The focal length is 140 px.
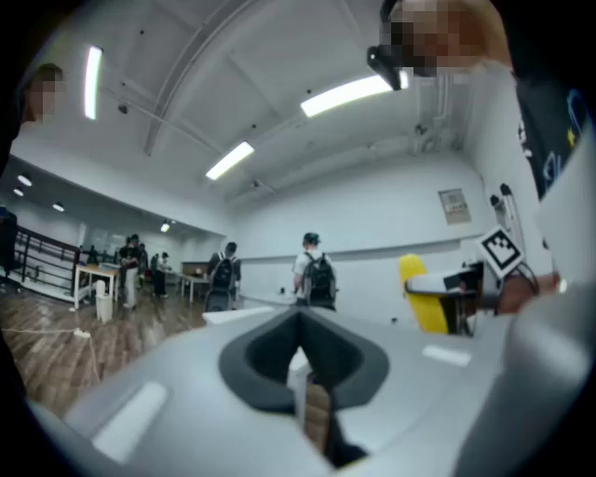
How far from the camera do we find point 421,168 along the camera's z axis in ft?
5.721

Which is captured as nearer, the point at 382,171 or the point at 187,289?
the point at 382,171

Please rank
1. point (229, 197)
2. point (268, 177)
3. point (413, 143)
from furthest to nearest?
1. point (229, 197)
2. point (268, 177)
3. point (413, 143)

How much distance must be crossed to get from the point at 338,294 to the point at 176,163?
4.358 meters

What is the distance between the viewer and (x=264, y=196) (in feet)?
11.472

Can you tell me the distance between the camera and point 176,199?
2.573m

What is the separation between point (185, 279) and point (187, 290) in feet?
3.866

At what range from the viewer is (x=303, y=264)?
1.398 metres

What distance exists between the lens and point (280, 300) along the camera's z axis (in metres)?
1.670

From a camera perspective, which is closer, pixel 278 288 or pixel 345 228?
pixel 345 228

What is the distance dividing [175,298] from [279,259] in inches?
143.01

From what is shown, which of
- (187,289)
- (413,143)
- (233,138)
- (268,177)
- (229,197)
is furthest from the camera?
(187,289)

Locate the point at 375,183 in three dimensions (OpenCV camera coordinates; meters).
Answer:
(1.297, -0.936, 2.127)

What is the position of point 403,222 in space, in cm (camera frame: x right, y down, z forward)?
(154.7, -23.6, 180.0)

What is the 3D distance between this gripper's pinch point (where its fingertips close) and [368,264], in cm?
219.0

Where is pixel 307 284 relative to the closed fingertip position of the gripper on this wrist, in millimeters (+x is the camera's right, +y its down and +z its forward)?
(69, 376, 1143)

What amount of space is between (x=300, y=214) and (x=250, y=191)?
4.707 ft

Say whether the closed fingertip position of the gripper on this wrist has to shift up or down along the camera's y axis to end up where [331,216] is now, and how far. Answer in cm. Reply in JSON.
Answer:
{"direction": "up", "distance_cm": 43.4}

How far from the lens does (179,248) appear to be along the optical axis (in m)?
5.655

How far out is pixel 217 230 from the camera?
3.494m

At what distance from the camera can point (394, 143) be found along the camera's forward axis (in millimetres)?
1798

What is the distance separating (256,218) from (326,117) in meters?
2.660

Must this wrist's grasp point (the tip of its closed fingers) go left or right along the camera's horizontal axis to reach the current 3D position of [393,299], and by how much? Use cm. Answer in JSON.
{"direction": "right", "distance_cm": 133.9}

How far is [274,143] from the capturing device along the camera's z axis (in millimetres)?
2206

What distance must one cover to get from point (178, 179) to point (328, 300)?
3.947m

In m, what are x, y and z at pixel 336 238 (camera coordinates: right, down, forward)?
(0.627, 0.000, 2.314)
